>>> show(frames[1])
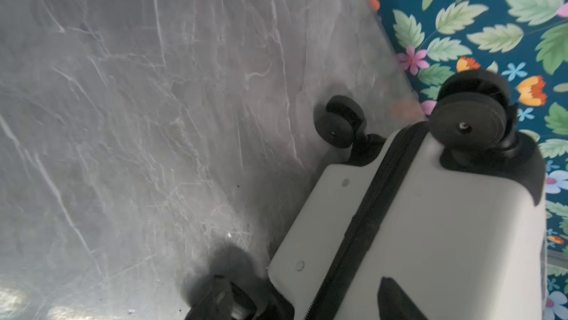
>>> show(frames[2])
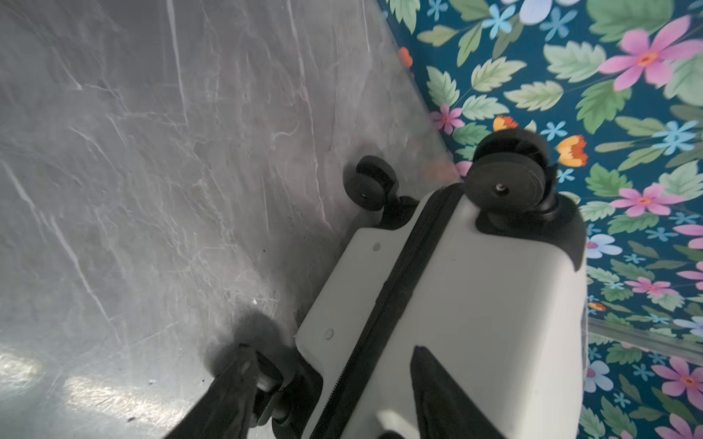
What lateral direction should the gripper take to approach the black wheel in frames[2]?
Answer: Right.
